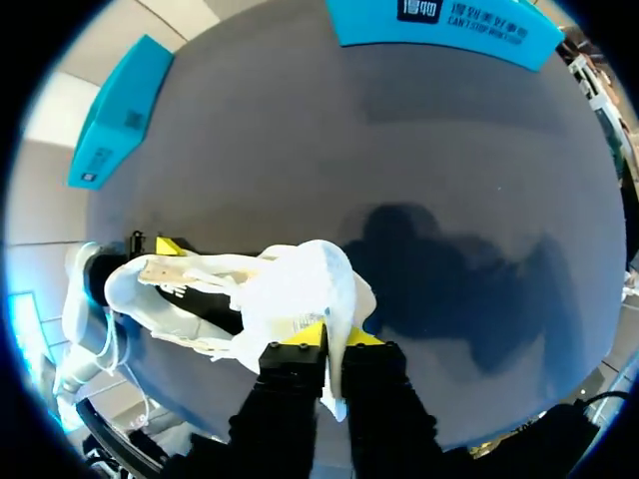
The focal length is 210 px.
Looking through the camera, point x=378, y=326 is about 19.2 centimeters away.
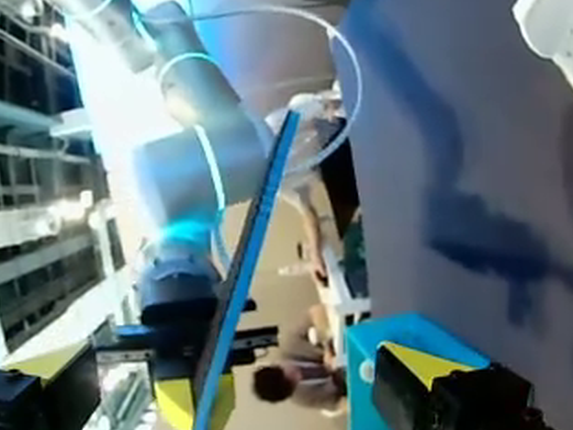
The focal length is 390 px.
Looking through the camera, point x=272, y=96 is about 211.4 centimeters away.
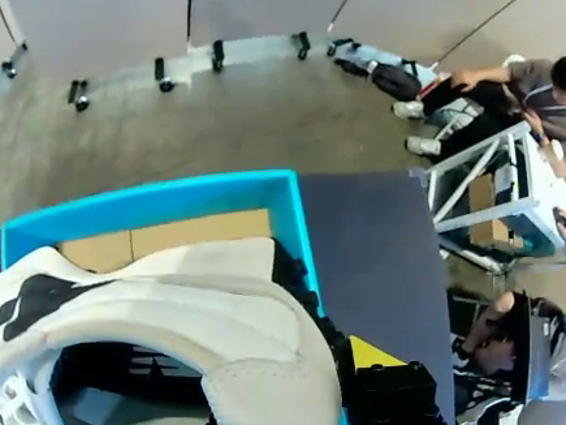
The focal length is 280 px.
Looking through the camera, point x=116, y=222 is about 31.1 centimeters away.
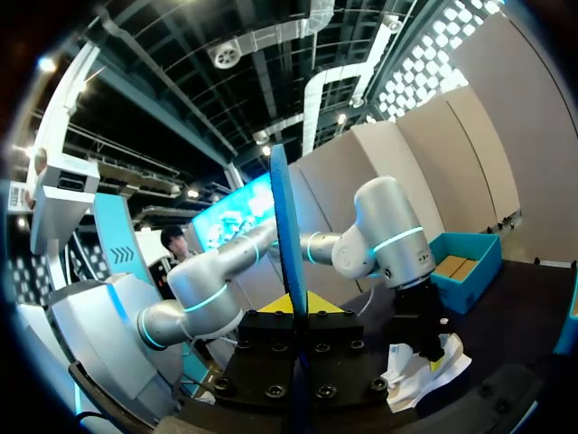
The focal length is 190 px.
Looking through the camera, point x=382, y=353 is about 48.2 centimeters away.
